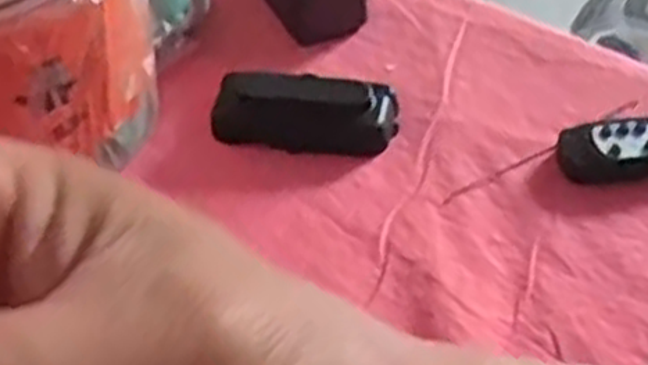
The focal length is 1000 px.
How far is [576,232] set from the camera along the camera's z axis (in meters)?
0.529

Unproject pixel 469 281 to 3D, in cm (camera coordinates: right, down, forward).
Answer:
(7.4, 5.0, 51.0)

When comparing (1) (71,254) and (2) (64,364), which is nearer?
(2) (64,364)

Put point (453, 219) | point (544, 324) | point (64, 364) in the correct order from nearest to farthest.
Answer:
point (64, 364) < point (544, 324) < point (453, 219)

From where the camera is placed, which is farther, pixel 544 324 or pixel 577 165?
pixel 577 165

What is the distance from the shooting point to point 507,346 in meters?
0.483

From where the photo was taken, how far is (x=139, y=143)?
1.923 feet

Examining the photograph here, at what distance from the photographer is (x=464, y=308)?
1.625 feet

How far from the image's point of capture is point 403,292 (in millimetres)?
506

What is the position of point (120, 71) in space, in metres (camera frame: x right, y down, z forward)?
(-0.113, -0.061, 0.557)

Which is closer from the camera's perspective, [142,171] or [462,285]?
[462,285]

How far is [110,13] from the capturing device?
1.753ft

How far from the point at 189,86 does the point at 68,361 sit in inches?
19.58

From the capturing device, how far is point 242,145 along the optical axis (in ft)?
1.949

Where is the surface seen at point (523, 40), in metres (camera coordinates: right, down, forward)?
(0.132, -0.093, 0.655)

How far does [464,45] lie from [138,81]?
0.213 meters

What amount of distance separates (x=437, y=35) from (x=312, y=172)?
155 mm

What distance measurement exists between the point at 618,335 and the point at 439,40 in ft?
0.817

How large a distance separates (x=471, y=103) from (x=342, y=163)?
0.302 feet

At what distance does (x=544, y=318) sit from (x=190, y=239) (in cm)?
35.0

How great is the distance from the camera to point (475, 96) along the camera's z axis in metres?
0.609

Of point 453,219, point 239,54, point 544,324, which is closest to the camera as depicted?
point 544,324

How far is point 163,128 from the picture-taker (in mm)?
596
